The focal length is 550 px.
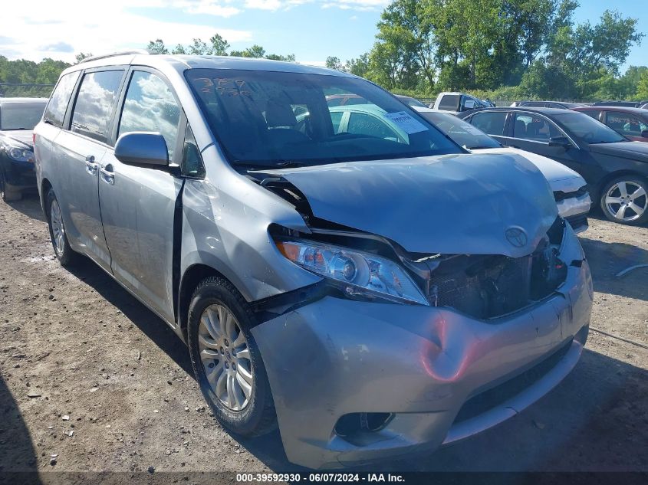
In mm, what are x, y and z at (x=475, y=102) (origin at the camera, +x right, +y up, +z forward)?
(5327, 4924, 19156)

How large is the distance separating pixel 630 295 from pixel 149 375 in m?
4.10

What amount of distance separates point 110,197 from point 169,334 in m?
1.10

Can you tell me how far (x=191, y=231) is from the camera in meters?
2.78

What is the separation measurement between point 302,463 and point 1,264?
474 centimetres

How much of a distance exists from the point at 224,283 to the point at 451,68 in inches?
2271

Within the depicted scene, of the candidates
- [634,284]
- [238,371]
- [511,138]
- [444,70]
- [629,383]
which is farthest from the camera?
[444,70]

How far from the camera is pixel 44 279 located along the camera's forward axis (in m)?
5.15

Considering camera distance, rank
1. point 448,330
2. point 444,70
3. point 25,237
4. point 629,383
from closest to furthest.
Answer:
point 448,330 < point 629,383 < point 25,237 < point 444,70

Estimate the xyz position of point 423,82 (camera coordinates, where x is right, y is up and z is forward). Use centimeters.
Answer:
(1098, 1766, 6016)

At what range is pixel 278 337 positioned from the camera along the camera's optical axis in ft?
7.24

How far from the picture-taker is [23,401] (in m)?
3.16

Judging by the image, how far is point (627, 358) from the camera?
3.65m

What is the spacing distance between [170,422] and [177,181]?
4.29ft

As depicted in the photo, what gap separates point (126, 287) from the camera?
149 inches

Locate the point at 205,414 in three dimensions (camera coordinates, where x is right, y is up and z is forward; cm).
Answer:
(-66, -95, 302)

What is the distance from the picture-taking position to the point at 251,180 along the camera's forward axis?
2.58m

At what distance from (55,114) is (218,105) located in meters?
2.77

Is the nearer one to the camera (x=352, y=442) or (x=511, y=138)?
(x=352, y=442)

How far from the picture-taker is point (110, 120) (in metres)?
3.83

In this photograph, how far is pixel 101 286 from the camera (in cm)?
496

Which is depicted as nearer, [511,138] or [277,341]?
[277,341]
